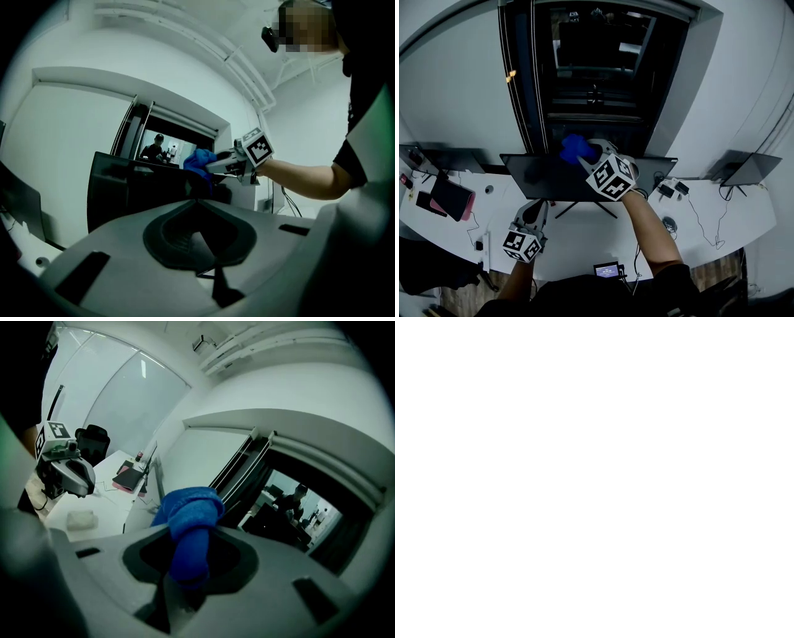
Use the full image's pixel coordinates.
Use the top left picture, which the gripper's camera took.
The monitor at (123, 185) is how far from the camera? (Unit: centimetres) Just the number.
15.3
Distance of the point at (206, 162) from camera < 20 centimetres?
No.
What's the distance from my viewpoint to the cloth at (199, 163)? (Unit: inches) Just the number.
10.1
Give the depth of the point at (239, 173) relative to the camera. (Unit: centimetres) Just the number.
25.0
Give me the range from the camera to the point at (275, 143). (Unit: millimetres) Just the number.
1515
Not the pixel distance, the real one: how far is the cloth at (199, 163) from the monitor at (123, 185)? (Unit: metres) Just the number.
0.190
